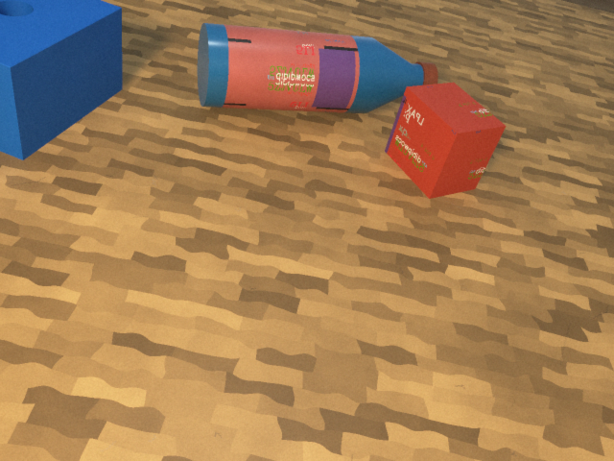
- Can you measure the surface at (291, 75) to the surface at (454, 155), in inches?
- 5 inches.
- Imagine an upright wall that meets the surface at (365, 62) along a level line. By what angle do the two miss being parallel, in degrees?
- 47°.
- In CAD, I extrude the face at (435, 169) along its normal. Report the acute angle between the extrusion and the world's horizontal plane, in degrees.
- 0°.
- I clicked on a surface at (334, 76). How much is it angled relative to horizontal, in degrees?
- 66°.
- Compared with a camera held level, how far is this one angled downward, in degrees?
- 41°.
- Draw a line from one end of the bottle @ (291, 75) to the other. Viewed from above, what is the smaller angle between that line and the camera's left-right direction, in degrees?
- 14°.
